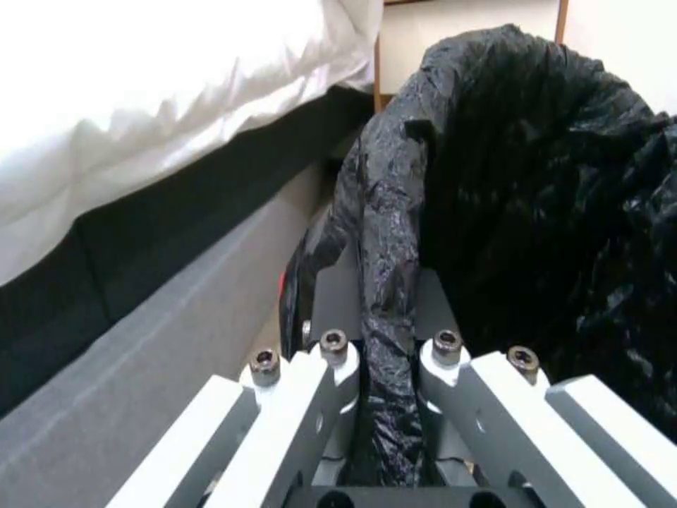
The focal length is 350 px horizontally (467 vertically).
between the surface at (209, 172) and the surface at (73, 458) which is further from camera
=> the surface at (209, 172)
Camera-wise, the surface at (183, 76) or the surface at (579, 225), which is closer?
=> the surface at (579, 225)
Of the surface at (317, 53) and the surface at (347, 275), which lies nearer to the camera?
=> the surface at (347, 275)
What's the depth of the surface at (321, 194) in this frame?
=> about 106.4 cm
how far apart the surface at (183, 76) and the surface at (321, 194)
=> about 71.1 cm
Please compute the straight-line distance between the surface at (347, 275) and the surface at (579, 225).
=> about 15.7 cm
If you stretched a string from the surface at (73, 458) straight to the surface at (209, 172), how long would it be?
=> about 29.2 cm
